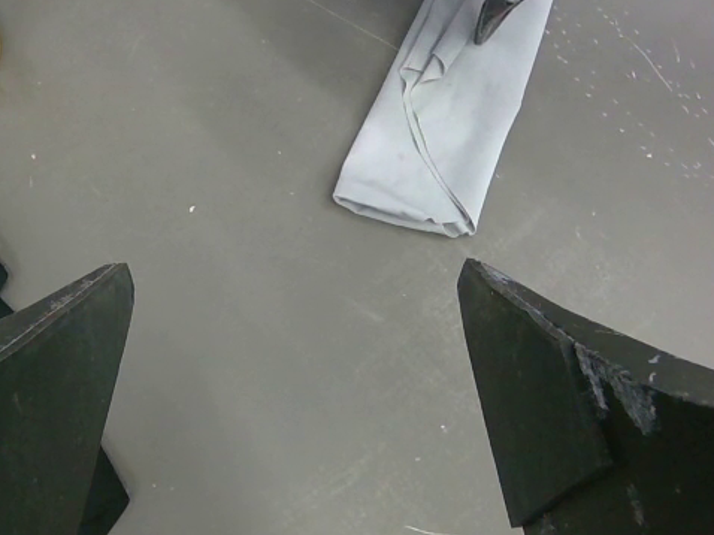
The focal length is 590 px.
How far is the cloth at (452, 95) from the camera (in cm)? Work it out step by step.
Real size ≈ 8.1 cm
Edges: (390, 73), (514, 117)
Size in pixels = √((514 - 390)² + (117 - 73)²) = 132 px
Depth = focal length · real size / size in pixels = 590 · 8.1 / 132 = 36.2 cm
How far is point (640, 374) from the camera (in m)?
0.078
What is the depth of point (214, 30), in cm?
38.8
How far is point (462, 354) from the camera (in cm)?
31.7
